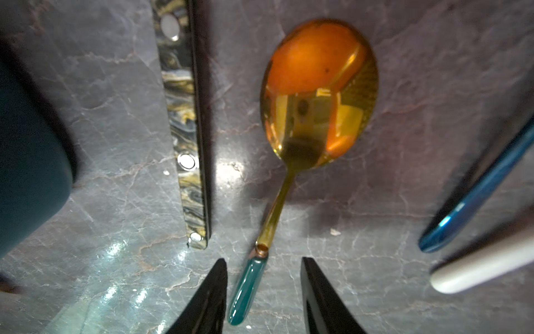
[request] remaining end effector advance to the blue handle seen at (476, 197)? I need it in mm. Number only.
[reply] 5
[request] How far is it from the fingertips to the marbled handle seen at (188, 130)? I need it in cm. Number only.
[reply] 7.3
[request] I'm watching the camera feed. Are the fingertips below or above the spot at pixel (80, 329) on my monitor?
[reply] Above.
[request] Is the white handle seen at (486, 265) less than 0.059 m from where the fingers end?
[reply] No.
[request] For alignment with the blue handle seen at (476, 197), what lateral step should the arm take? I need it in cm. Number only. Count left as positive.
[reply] -9.2
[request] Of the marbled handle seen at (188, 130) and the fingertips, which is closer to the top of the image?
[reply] The marbled handle seen at (188, 130).
